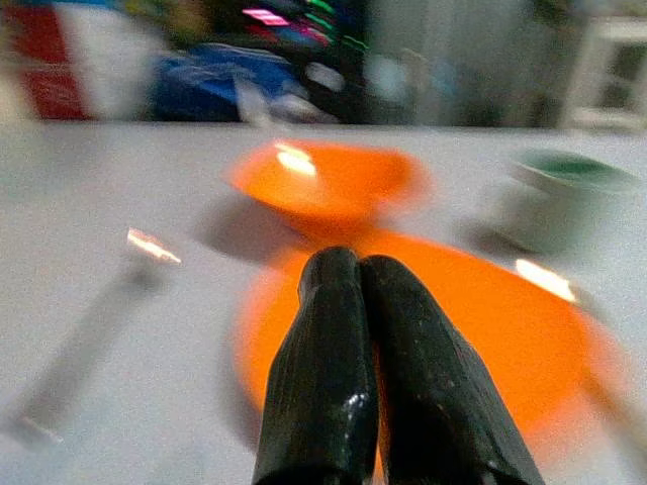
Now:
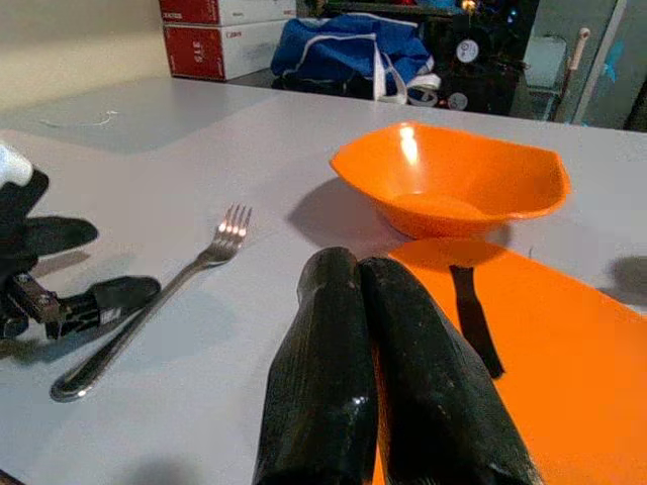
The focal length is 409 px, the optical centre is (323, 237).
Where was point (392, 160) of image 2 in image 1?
[282, 172]
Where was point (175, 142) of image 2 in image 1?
[60, 182]
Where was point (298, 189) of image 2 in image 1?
[202, 209]
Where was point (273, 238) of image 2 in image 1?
[190, 254]
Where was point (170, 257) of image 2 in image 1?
[92, 286]
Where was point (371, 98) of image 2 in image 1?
[248, 122]
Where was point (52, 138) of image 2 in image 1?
out of view
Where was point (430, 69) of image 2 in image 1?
[296, 92]
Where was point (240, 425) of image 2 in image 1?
[203, 402]
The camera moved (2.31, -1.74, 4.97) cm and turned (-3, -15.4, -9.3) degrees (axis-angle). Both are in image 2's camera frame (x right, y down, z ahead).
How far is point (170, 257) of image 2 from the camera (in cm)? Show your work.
In image 1: (92, 286)
Lens distortion: small
Corrected for the turn = (92, 286) rotated by (3, 15.4, 9.3) degrees = (218, 235)
Parallax in x = 218 - 170 = 48 px
Pixels from centre = 218 - 323 = -105 px
Depth = (focal length * move right - pixels from centre * move ahead) / parallax = (409 * 2.31 - (-105) * 4.97) / 48 = (944.79 - (-521.85)) / 48 = 1466.64 / 48 = 30.6 cm
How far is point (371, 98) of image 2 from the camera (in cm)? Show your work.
In image 1: (248, 122)
Lens distortion: small
Corrected for the turn = (248, 122) rotated by (3, 15.4, 9.3) degrees = (380, 98)
Parallax in x = 380 - 371 = 9 px, too small to triangulate
Estimated depth ~ 80.1 cm
